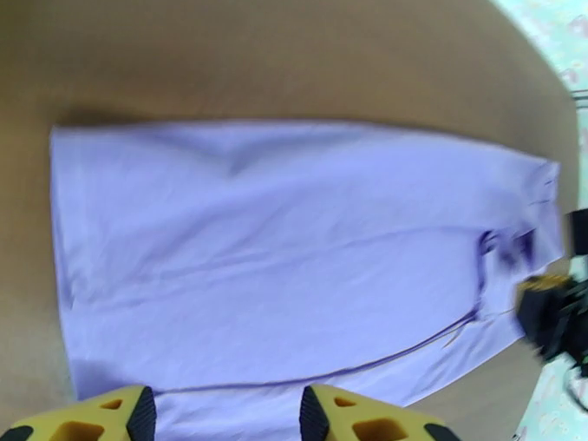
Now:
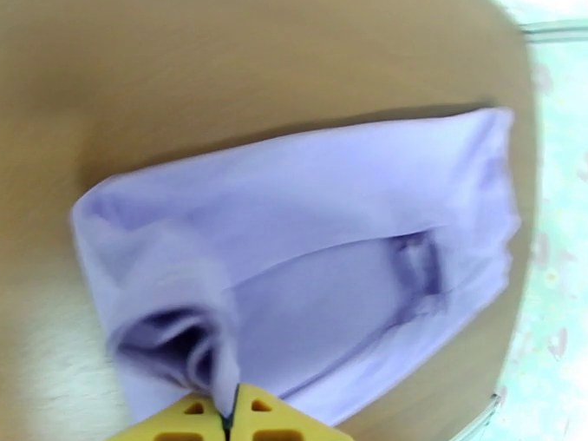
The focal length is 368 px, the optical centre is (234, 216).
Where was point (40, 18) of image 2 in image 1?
[241, 13]
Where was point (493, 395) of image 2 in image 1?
[514, 435]
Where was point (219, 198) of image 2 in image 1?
[364, 192]
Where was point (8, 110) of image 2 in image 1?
[208, 80]
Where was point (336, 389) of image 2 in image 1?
[411, 383]
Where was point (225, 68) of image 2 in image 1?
[375, 92]
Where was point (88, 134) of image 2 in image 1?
[275, 118]
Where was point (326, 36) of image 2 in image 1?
[439, 82]
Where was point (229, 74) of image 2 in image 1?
[377, 97]
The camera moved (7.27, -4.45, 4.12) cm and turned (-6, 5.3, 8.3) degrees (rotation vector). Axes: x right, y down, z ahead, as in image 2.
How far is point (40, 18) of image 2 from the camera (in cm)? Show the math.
Match in image 1: (241, 13)
Lens distortion: too large to triangulate
Depth by eye ≈ 15.8 cm
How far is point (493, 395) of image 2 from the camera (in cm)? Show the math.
Match in image 1: (514, 435)
Lens distortion: too large to triangulate
Depth by eye ≈ 49.3 cm
